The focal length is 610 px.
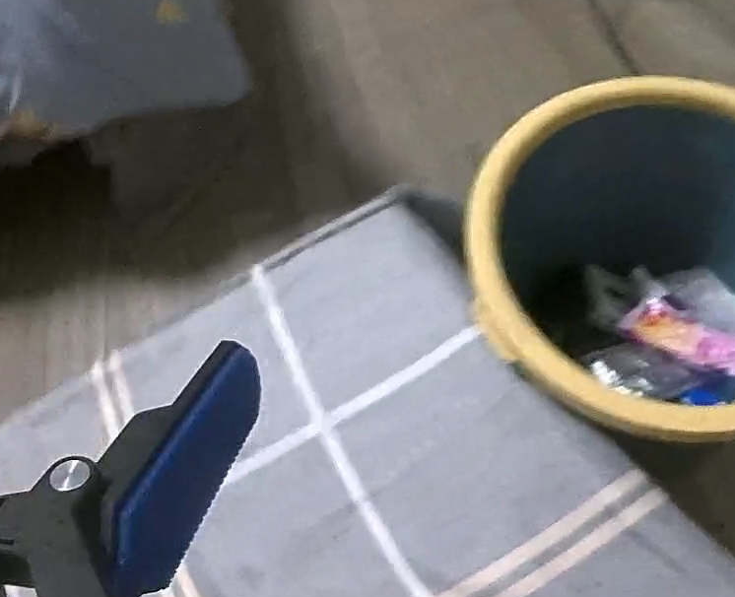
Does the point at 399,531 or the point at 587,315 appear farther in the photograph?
the point at 587,315

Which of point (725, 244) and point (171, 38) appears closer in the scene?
point (725, 244)

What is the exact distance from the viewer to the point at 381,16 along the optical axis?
0.930m

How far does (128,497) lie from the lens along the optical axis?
0.079 m

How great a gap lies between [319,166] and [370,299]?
1.433 ft

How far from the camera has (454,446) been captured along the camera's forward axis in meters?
0.312

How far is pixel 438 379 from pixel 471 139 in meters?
0.487

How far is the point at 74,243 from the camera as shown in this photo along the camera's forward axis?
786mm

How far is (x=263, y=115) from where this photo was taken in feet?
2.781

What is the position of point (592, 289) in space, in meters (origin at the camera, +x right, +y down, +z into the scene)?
(0.190, -0.005, 0.492)

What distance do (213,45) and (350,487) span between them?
469 millimetres

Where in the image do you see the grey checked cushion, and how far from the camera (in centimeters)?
(405, 557), 29.0 centimeters

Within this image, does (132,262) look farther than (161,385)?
Yes

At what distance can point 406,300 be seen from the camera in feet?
1.188

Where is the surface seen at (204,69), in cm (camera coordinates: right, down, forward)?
(-18.2, -23.1, 59.8)

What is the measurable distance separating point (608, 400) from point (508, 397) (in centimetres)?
6.0

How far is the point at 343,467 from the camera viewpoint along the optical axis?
1.055 feet

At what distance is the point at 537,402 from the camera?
0.310 m
